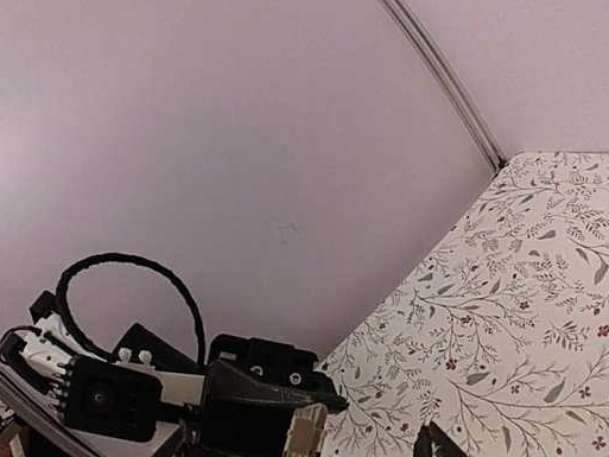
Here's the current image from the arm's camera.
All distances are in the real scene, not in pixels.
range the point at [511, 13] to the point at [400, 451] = 0.675 m
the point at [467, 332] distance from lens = 0.520 m
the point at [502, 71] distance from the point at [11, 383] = 1.050 m
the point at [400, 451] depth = 0.078 m
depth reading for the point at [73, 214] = 0.581 m
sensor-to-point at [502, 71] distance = 0.641 m
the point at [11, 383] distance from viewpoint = 0.552 m
